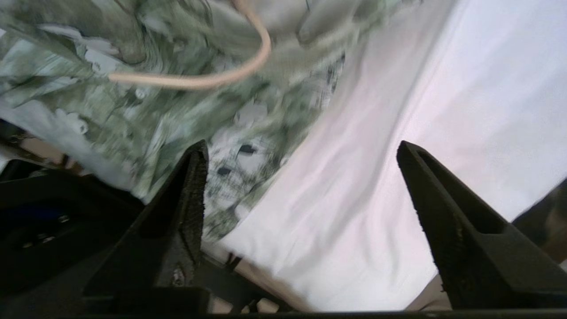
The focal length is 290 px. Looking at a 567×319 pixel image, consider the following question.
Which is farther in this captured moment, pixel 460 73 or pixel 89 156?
pixel 89 156

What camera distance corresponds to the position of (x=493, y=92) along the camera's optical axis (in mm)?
295

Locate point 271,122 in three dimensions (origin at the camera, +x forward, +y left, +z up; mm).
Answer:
(337, 15, 43)

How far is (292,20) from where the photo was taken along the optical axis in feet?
0.996

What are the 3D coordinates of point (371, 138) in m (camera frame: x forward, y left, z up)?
(0.326, -0.099, 0.023)

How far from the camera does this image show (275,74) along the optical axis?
32.1cm

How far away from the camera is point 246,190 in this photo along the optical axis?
36.8 cm

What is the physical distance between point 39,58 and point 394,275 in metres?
0.523

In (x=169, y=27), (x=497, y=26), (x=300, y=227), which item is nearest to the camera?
(x=497, y=26)

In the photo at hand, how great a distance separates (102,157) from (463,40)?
0.448 m

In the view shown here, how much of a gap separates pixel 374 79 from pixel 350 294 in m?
0.300

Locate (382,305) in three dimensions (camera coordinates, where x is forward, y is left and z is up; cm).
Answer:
(41.3, -14.3, -21.3)

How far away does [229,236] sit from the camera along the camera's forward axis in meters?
0.398

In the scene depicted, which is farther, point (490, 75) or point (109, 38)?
point (109, 38)

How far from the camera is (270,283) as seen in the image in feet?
1.406

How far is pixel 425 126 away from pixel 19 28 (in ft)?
1.545

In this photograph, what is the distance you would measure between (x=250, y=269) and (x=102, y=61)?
0.334 meters

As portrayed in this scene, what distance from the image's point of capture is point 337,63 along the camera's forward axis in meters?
0.310

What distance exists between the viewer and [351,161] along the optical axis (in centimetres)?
33.7

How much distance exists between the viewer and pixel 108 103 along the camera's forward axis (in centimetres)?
35.5

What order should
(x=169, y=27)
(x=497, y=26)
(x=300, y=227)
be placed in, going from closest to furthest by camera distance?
(x=497, y=26) < (x=169, y=27) < (x=300, y=227)

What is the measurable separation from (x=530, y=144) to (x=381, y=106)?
0.167 meters

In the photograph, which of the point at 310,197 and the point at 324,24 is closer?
the point at 324,24
